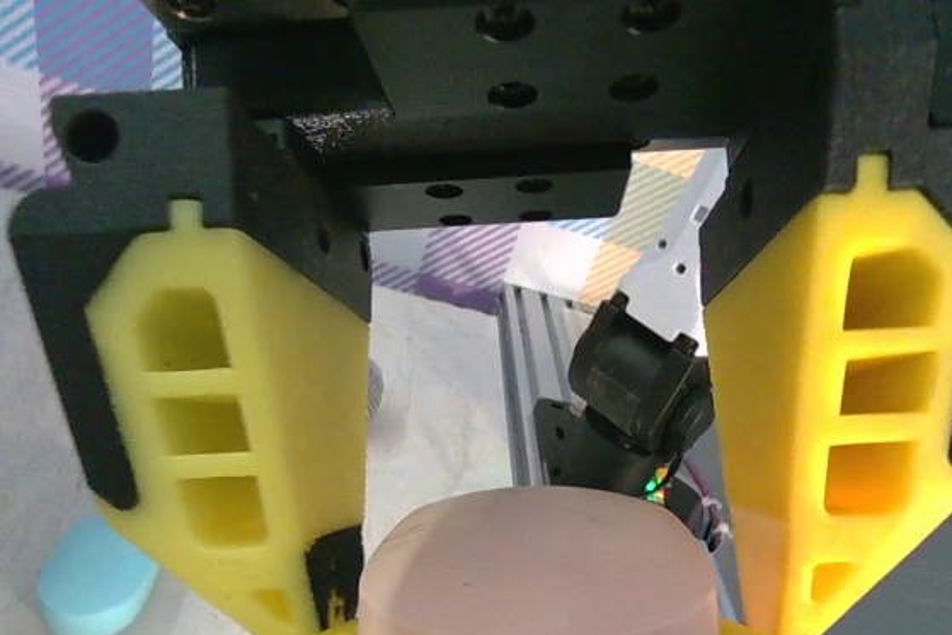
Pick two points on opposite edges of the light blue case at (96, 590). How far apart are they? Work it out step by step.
Physical size ≈ 4.4 cm
Edge pixels: (52, 554), (131, 620)
Size in pixels = √((131 - 52)² + (620 - 554)²) = 103 px
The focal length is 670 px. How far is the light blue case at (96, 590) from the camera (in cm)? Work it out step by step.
Depth = focal length × physical size / size in pixels = 670 × 4.4 / 103 = 28.6 cm
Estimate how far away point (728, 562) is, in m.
0.476
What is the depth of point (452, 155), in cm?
11.1
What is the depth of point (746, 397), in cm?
10.1
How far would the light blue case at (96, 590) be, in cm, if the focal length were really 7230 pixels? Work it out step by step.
Depth = focal length × physical size / size in pixels = 7230 × 4.4 / 103 = 308.9 cm
